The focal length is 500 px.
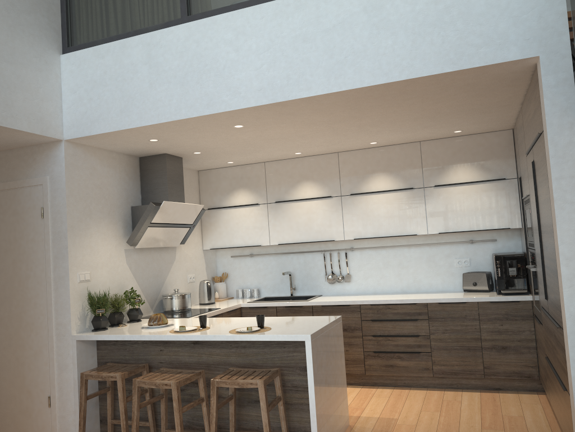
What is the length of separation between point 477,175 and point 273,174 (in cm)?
214

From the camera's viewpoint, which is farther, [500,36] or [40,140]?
[40,140]

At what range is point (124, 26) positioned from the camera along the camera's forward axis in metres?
3.89

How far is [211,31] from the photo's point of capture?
3.56 meters

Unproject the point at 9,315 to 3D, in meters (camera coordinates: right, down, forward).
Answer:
(-2.32, 0.83, 4.15)

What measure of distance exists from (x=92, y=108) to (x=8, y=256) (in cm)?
146

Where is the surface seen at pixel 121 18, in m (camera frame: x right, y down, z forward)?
(-1.30, -1.55, 3.90)

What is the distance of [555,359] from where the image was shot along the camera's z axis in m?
3.29

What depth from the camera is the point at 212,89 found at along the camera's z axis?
354 centimetres

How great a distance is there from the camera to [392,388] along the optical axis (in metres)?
4.78

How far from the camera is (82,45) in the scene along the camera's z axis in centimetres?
400

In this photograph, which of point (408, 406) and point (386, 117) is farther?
point (408, 406)

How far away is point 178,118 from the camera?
3631mm

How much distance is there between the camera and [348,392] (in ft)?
15.6

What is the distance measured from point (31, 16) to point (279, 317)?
3.04 meters

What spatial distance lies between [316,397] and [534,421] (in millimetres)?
1784

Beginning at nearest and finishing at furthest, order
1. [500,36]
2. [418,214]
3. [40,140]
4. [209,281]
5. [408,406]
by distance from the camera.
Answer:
[500,36] → [40,140] → [408,406] → [418,214] → [209,281]

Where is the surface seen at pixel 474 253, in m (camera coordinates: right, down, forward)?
(1.92, 0.38, 5.13)

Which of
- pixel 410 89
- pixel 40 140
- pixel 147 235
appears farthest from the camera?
pixel 147 235

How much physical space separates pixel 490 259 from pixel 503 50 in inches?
108

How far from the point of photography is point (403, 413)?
13.4ft

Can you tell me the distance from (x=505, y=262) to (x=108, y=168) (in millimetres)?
3727

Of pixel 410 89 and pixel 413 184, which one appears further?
pixel 413 184
